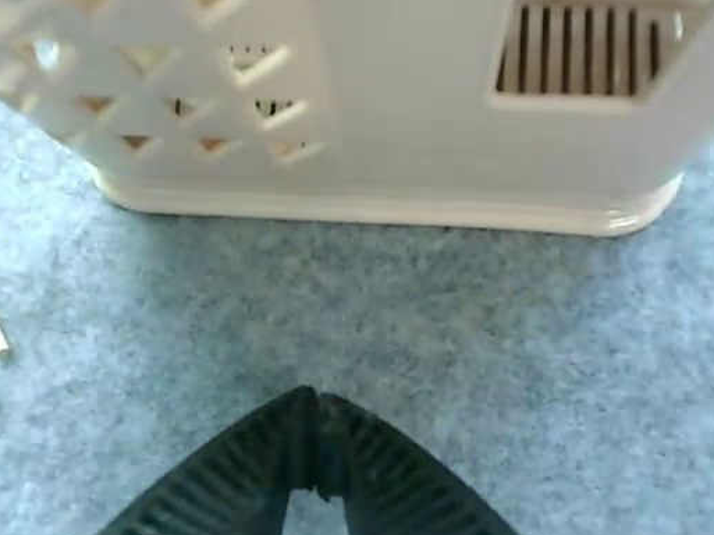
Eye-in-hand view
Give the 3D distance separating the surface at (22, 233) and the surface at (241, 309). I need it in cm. About 6.1 cm.
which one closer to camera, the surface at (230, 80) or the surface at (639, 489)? The surface at (230, 80) sits closer.
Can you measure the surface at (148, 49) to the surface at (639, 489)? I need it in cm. Straight line: 12.7 cm.
